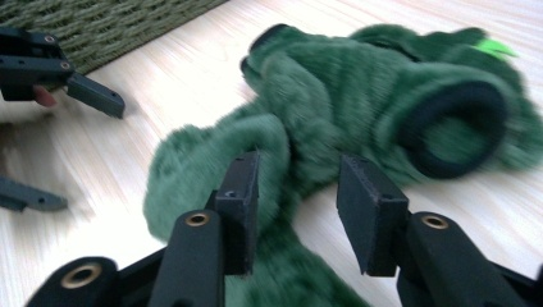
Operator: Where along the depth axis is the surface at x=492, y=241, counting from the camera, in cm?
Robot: 14.3 cm
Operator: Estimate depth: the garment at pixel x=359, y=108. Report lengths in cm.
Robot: 15.1 cm
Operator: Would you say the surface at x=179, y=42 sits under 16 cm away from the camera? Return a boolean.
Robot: false
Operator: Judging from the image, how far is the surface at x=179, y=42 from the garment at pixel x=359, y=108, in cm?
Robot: 20.9 cm
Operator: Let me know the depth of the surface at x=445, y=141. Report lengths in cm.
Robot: 15.0 cm
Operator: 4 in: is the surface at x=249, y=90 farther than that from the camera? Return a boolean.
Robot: true
